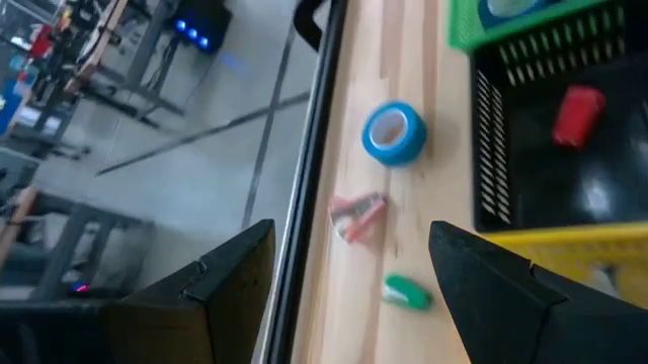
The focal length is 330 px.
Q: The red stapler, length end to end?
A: 4.1 centimeters
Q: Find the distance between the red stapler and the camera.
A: 22.2 centimeters
